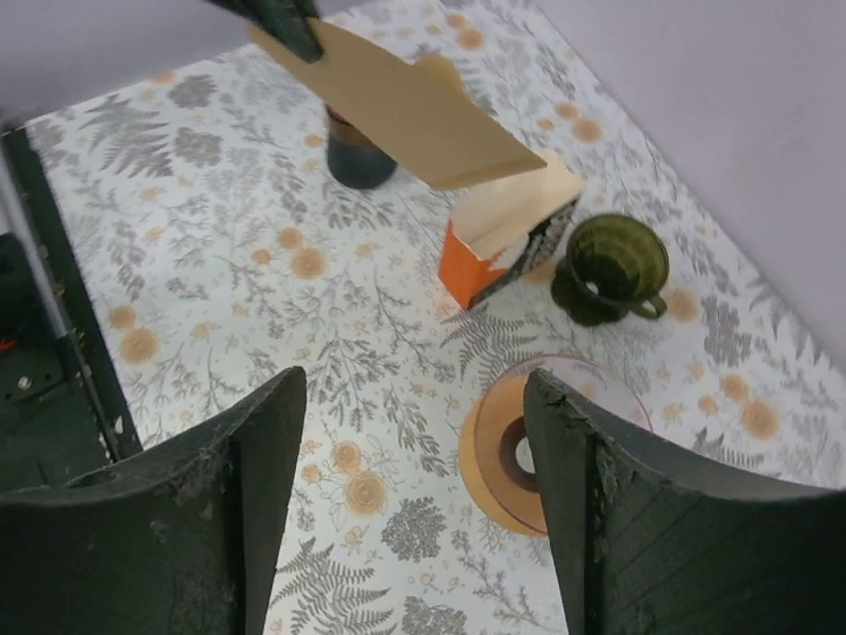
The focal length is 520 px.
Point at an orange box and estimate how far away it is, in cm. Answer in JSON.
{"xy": [506, 225], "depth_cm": 48.0}
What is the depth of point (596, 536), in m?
0.090
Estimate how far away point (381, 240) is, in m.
0.613
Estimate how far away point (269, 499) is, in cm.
11.2
